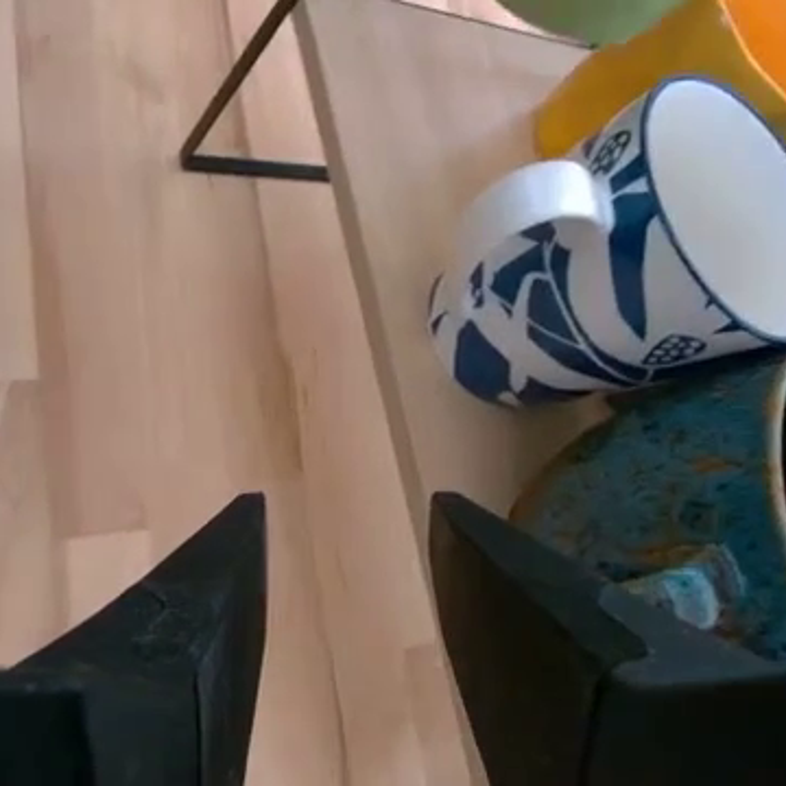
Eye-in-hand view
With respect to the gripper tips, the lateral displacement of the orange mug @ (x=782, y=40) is 0.205 m to the right.
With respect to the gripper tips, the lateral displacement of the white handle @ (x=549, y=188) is 0.058 m to the right.
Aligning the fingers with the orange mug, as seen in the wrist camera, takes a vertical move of 0.095 m up.
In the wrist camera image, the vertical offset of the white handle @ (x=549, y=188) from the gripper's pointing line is 0.042 m up.
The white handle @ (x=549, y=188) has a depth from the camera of 0.188 m.
